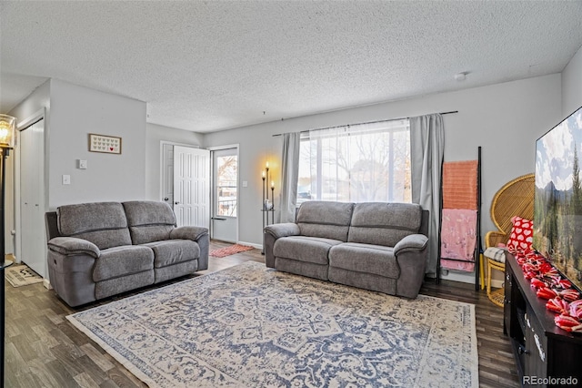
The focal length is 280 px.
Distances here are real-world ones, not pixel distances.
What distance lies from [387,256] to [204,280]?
2.27m

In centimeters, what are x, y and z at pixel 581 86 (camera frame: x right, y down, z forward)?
(257, -95, 245)

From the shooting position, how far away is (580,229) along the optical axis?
4.29ft

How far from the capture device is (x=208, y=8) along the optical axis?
199 cm

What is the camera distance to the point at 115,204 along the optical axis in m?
3.64

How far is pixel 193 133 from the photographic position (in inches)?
254

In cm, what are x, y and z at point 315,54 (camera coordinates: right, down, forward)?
(23, -134, 267)

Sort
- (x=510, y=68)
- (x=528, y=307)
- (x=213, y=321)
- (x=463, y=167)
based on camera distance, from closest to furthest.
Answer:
(x=528, y=307)
(x=213, y=321)
(x=510, y=68)
(x=463, y=167)

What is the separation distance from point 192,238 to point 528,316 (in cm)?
347

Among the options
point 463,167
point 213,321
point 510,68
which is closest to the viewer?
point 213,321

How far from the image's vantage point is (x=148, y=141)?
5.52 m

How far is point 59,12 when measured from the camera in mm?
2049

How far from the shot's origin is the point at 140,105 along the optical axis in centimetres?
412

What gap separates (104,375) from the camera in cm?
175

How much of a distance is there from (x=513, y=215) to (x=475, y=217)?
1.27 feet

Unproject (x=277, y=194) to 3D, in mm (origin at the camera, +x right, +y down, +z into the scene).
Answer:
(-257, 9, 5395)

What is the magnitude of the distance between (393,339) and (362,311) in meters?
0.52

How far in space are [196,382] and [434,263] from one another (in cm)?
326

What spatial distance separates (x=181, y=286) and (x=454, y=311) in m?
2.98

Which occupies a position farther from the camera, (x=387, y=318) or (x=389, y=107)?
(x=389, y=107)

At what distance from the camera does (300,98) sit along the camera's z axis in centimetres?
403

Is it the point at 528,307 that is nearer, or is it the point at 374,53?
the point at 528,307

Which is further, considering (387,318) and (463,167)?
(463,167)
